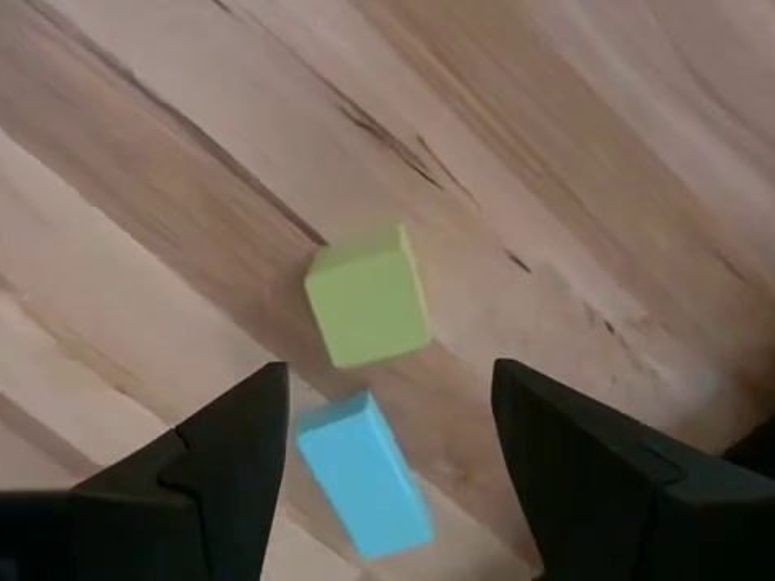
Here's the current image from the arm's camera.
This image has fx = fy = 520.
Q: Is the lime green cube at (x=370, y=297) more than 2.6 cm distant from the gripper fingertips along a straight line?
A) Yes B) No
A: A) Yes
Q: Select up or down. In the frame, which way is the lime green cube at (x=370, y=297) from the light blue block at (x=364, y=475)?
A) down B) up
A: B) up
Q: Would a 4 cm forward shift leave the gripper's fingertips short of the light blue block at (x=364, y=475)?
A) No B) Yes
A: B) Yes
